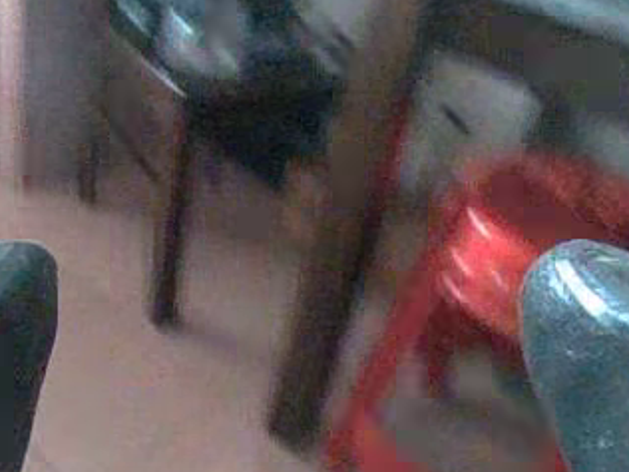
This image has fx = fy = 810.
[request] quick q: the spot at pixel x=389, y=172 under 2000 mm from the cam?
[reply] yes
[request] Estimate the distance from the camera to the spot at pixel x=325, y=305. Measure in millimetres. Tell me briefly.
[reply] Approximately 1009 mm.
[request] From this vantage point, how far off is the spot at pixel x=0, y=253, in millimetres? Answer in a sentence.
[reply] It's roughly 90 mm from the lens.
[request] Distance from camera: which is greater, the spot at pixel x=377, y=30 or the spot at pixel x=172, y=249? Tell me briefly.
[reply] The spot at pixel x=172, y=249, by depth.
